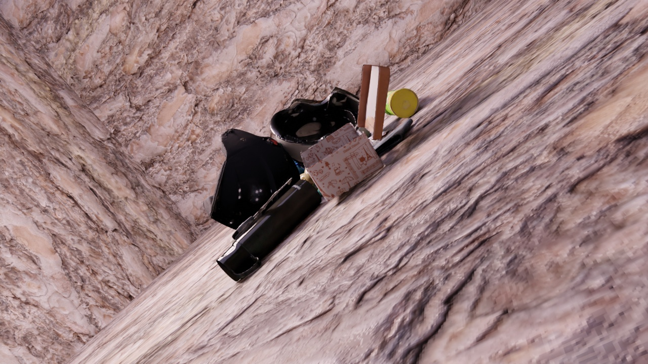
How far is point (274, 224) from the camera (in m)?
0.904
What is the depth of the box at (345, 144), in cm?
90.4
